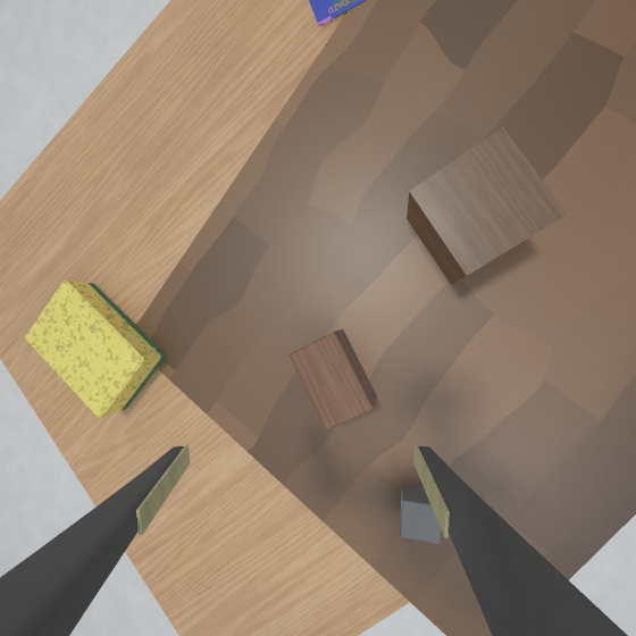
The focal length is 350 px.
Q: I'm the arm. In my wrist camera, how far is the block near (418, 516) above or below where I'm pointing in centimeters? Answer in JSON. Positive means up.
A: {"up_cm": -10.2}
Q: Robot: what's my move to the cube near (480, 207) in my own frame, on all axes in centimeters? Answer in JSON. Positive means right and up and forward.
A: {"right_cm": 9.3, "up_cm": 9.4, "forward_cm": 9.2}
Q: The block near (334, 379), left or right of the fingertips, and how much in centimeters? Answer in JSON. Positive means right.
A: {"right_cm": 1.4}
